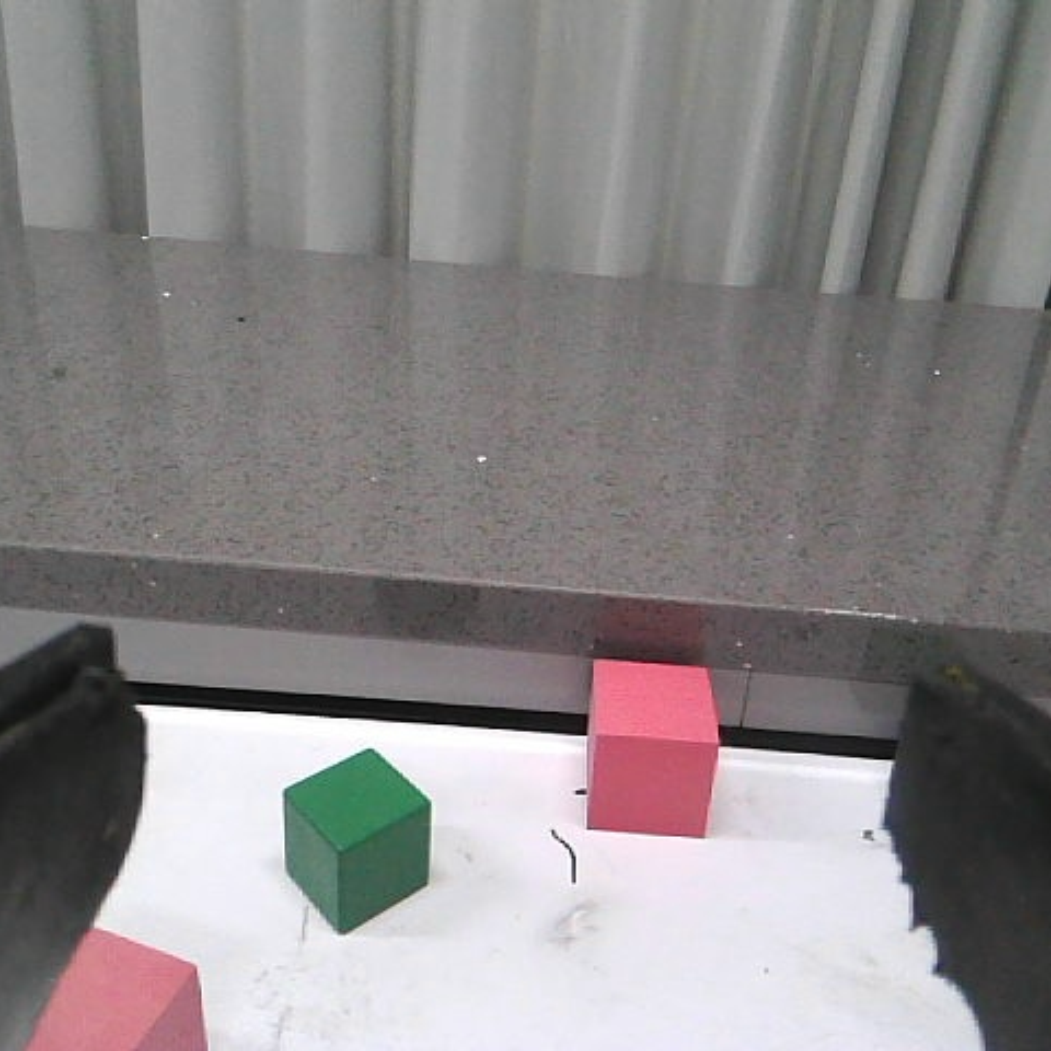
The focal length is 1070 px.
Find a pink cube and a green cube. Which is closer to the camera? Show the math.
Pink cube: pixel (651, 747), depth ≈ 50.8 cm
Green cube: pixel (355, 835), depth ≈ 45.5 cm
Depths: 45.5 < 50.8
Closer to the camera: green cube
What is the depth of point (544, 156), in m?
1.106
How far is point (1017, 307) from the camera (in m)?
1.117
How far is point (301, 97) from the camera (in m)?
1.072
